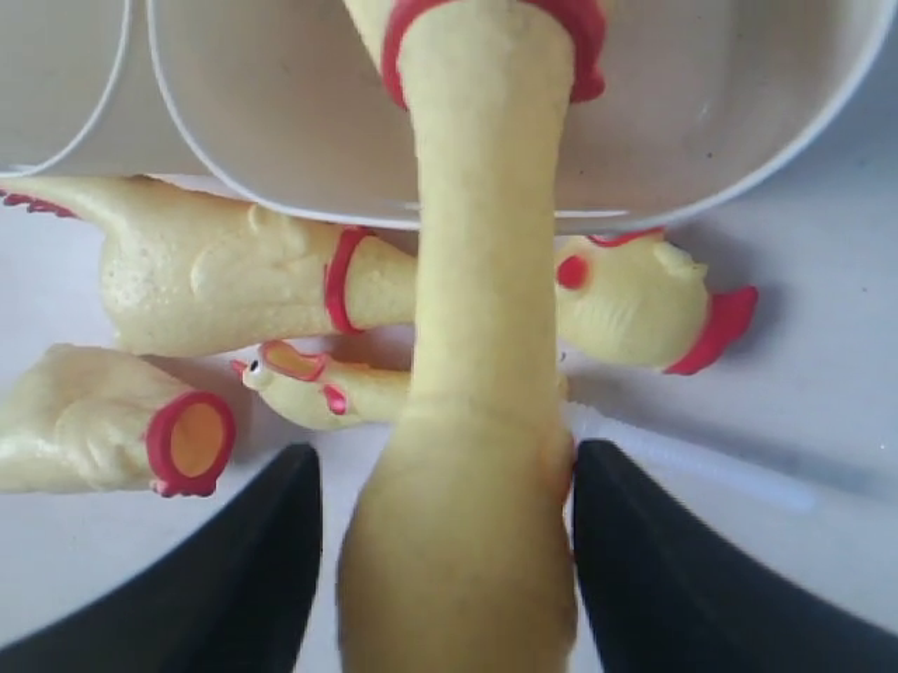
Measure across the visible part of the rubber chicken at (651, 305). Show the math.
True size: about 5.1 cm
Opposite edges: (641, 367), (664, 235)
Apparent size = sqrt((664 - 641)^2 + (367 - 235)^2) = 134 px
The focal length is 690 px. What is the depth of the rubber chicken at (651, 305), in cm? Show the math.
Depth = focal length * true size / apparent size = 690 * 5.1 / 134 = 26.3 cm
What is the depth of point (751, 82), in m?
0.257
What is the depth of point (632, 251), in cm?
26.3
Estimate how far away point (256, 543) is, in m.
0.085
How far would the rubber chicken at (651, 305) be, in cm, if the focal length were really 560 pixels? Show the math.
Depth = focal length * true size / apparent size = 560 * 5.1 / 134 = 21.3 cm
